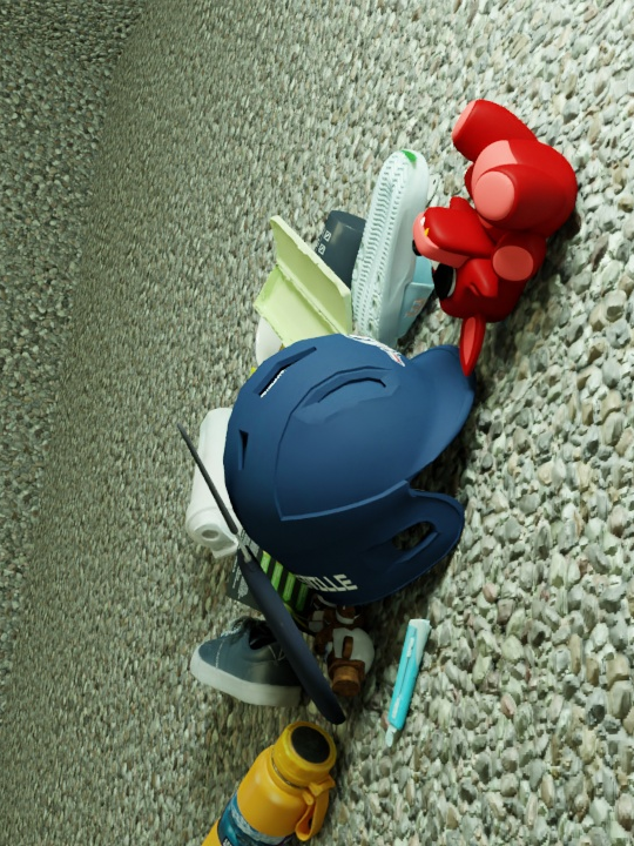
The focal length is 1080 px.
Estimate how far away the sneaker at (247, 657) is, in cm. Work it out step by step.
Edges: (189, 669), (292, 669)
True size across the view ≈ 12.1 cm
Apparent size = 292 − 189 = 103 px
Distance = focal length × true size / apparent size = 1080 × 12.1 / 103 = 126.9 cm
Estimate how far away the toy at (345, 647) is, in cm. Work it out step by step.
Edges: (315, 596), (361, 693)
True size across the view ≈ 10.8 cm
Apparent size = √((361 − 315)² + (693 − 596)²) = 107 px
Distance = focal length × true size / apparent size = 1080 × 10.8 / 107 = 109.0 cm
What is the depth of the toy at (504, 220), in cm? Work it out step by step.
Edges: (574, 171), (461, 365)
True size across the view ≈ 19.8 cm
Apparent size = √((574 − 461)² + (365 − 171)²) = 225 px
Distance = focal length × true size / apparent size = 1080 × 19.8 / 225 = 95.0 cm
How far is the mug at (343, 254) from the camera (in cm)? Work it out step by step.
Edges: (360, 217), (344, 284)
True size across the view ≈ 8.3 cm
Apparent size = √((360 − 344)² + (284 − 217)²) = 69 px
Distance = focal length × true size / apparent size = 1080 × 8.3 / 69 = 129.9 cm
